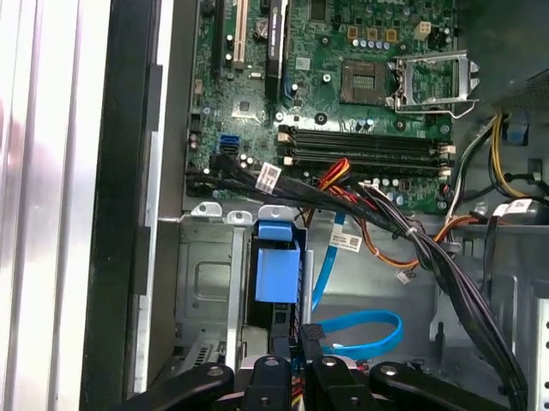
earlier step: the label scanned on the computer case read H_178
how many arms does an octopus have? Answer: an octopus has eight arms.
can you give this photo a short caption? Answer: gripper working inside an open computer case
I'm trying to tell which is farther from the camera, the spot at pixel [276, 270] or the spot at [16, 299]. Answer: the spot at [16, 299]
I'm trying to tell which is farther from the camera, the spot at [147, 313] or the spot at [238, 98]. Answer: the spot at [238, 98]
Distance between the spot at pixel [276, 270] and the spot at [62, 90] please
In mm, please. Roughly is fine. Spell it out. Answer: two hundred ninety-six millimetres
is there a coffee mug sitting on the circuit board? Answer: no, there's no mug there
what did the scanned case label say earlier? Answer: it read H_178
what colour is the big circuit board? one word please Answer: green
